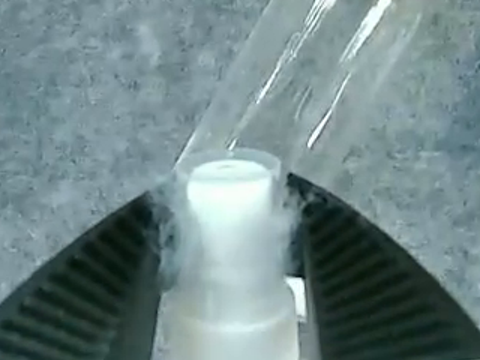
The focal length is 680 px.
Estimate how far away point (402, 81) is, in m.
0.212
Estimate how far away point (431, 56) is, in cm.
21.0
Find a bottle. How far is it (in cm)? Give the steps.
Location: (294, 99)
Endpoints: (270, 3), (389, 73)
Size in pixels = √((389 - 270)² + (73 - 3)²) = 138 px
Physical size ≈ 4.4 cm
Distance = focal length · physical size / size in pixels = 680 · 4.4 / 138 = 21.7 cm
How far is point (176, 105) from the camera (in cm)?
22.5
